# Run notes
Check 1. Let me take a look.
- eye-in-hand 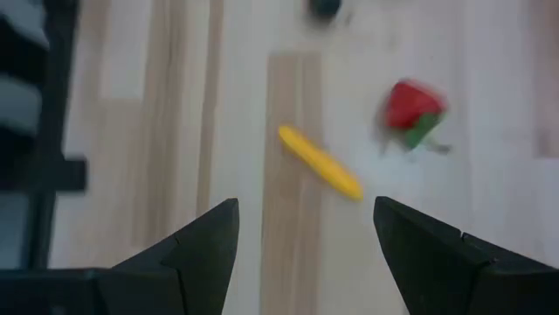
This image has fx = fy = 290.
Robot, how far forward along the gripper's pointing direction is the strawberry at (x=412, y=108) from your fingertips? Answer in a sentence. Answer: Measured along the approach axis, the fingertips are short of the strawberry at (x=412, y=108) by 6.7 cm.
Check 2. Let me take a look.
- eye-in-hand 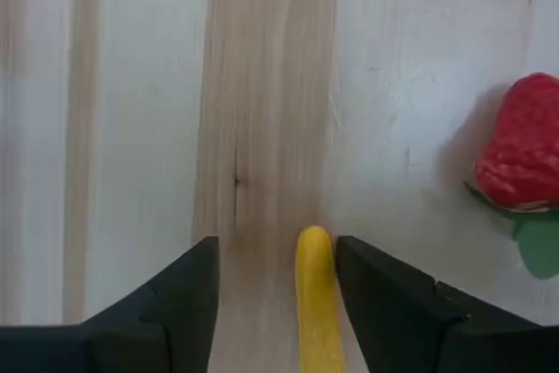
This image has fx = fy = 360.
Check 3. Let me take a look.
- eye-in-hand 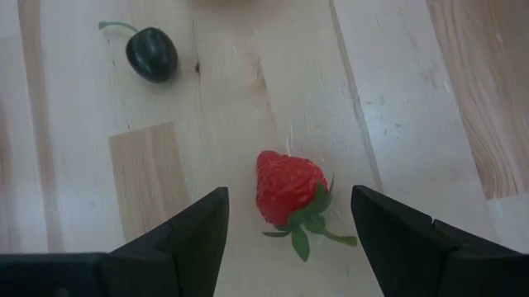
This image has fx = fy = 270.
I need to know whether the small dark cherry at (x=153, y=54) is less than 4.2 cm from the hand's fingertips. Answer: nope
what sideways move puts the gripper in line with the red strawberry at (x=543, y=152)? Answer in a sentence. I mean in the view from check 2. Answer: Compared with the fingertips, the red strawberry at (x=543, y=152) sits off to the side by 5.4 cm right.
